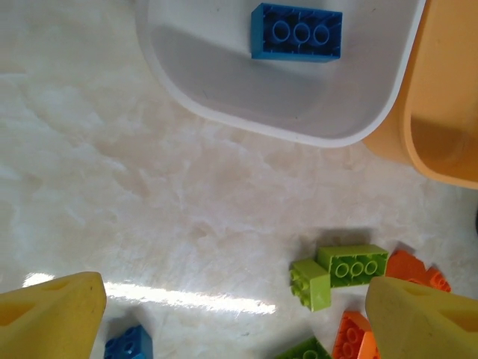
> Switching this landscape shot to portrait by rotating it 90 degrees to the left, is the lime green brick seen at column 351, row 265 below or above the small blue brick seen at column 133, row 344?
Above
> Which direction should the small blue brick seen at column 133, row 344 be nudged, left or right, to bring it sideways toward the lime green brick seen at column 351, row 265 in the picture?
Right
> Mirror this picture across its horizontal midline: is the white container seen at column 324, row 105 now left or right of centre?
Right
